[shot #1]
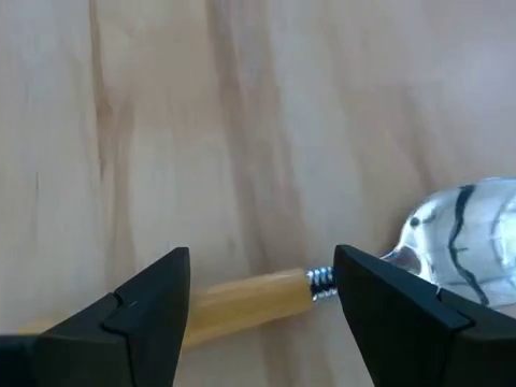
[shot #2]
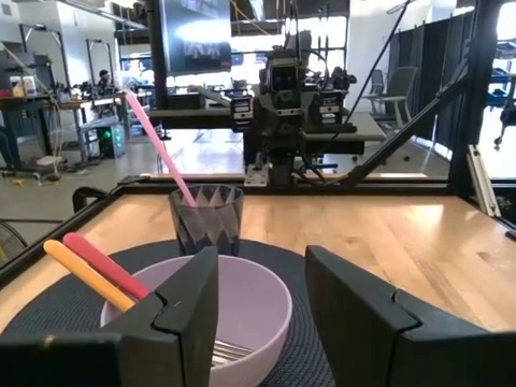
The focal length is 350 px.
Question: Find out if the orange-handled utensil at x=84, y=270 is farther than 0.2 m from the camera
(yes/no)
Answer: yes

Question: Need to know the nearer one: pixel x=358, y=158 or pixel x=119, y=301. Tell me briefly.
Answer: The nearer one is pixel x=119, y=301.

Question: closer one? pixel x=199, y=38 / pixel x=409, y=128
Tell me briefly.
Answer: The closer one is pixel x=409, y=128.

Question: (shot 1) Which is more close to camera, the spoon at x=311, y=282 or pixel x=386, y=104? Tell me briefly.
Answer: The spoon at x=311, y=282.

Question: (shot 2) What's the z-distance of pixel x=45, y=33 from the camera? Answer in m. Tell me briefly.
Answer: Somewhere near 4.751 m.

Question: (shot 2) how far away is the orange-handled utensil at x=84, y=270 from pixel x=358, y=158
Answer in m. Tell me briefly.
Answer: About 0.945 m, straight-line.

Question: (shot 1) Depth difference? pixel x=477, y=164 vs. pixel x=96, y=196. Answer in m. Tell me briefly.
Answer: That's about 0.023 m.

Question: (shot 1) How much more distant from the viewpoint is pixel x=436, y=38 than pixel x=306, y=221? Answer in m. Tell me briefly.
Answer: 0.026 m behind.

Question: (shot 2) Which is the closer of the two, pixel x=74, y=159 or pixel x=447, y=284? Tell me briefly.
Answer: Pixel x=447, y=284 sits closer.

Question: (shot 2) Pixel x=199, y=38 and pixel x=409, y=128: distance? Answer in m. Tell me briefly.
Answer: It's about 0.862 m.

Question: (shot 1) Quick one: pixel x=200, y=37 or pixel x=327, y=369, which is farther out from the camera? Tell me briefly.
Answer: Pixel x=200, y=37 is deeper.

